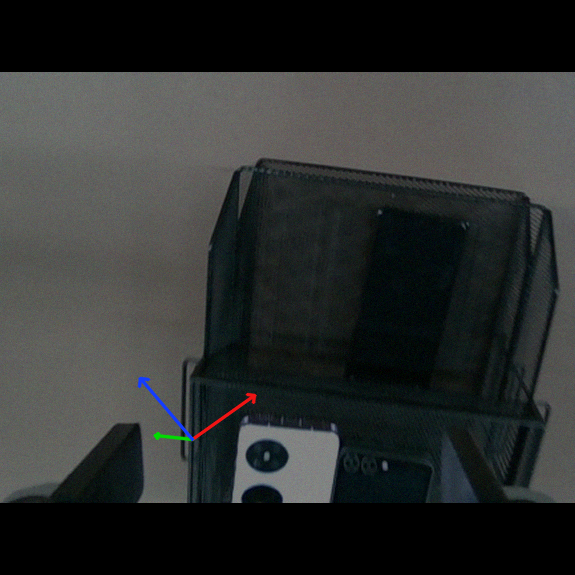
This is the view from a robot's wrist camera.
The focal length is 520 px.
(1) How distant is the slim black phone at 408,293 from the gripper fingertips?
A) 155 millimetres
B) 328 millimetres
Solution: B)
